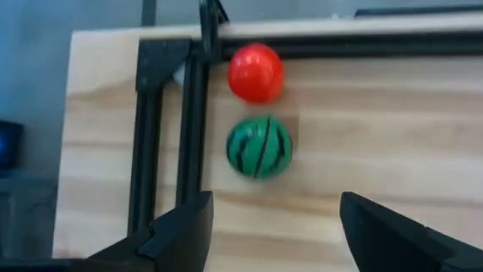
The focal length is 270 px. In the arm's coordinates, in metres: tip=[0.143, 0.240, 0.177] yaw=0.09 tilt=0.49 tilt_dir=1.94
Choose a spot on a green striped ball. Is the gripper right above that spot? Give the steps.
Green striped ball: pixel (260, 148)
Where the gripper would land: (288, 194)
Offset right in the image: about -0.021 m
Offset up in the image: about 0.040 m
Image right, in the arm's axes = (cos(yaw), sin(yaw)) = (cos(0.09), sin(0.09)) = (0.996, 0.090)
Image up, in the arm's axes = (-sin(yaw), cos(yaw)) = (-0.090, 0.996)
Move = offset right * image right + offset up * image up = -0.021 * (0.996, 0.090) + 0.040 * (-0.090, 0.996) = (-0.025, 0.038) m
Goal = tip + move = (0.143, 0.240) + (-0.025, 0.038) = (0.118, 0.278) m
Distance to move = sqrt((-0.025)^2 + 0.038^2) = 0.045 m
Lined up (within 0.02 m)? 0.045 >= 0.02, so no
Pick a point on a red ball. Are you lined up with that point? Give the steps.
Red ball: pixel (256, 72)
Where the gripper would land: (288, 194)
Offset right in the image: about -0.025 m
Offset up in the image: about 0.113 m
Image right, in the arm's axes = (cos(yaw), sin(yaw)) = (cos(0.09), sin(0.09)) = (0.996, 0.090)
Image up, in the arm's axes = (-sin(yaw), cos(yaw)) = (-0.090, 0.996)
Move = offset right * image right + offset up * image up = -0.025 * (0.996, 0.090) + 0.113 * (-0.090, 0.996) = (-0.035, 0.110) m
Goal = tip + move = (0.143, 0.240) + (-0.035, 0.110) = (0.108, 0.350) m
Distance to move = sqrt((-0.035)^2 + 0.110^2) = 0.115 m
Lined up (within 0.02 m)? 0.115 >= 0.02, so no
